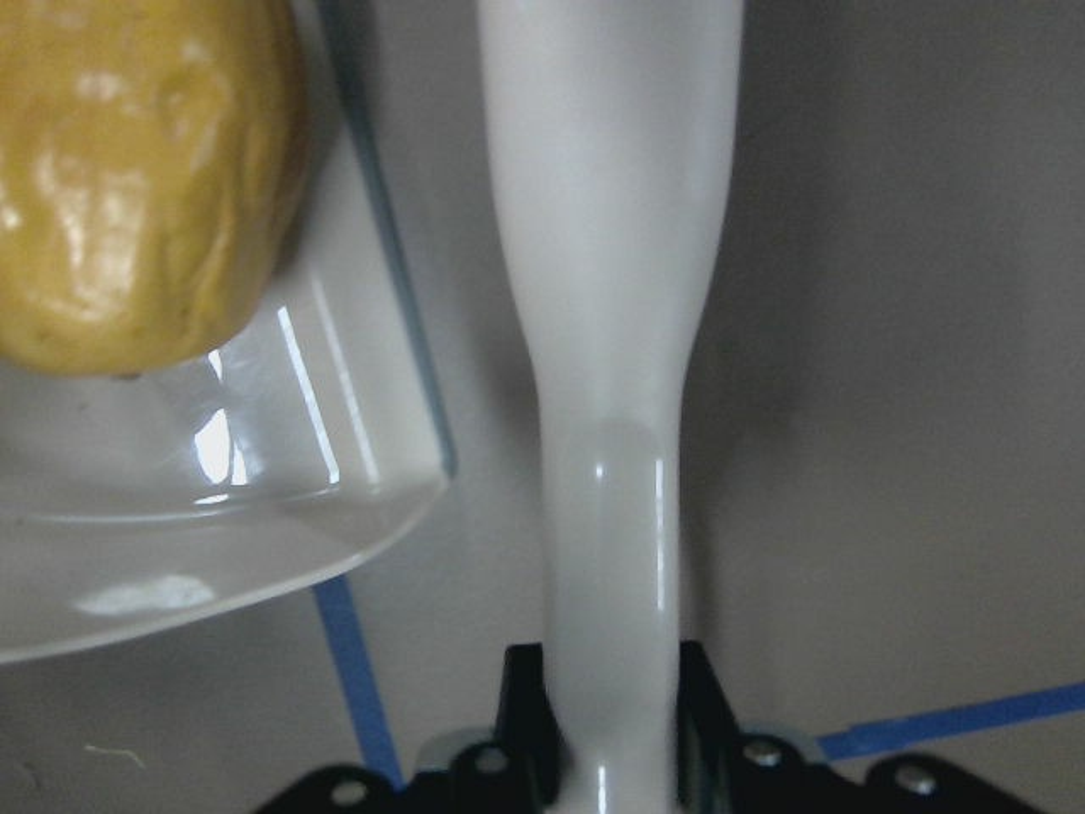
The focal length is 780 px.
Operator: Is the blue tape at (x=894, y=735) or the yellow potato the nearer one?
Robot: yellow potato
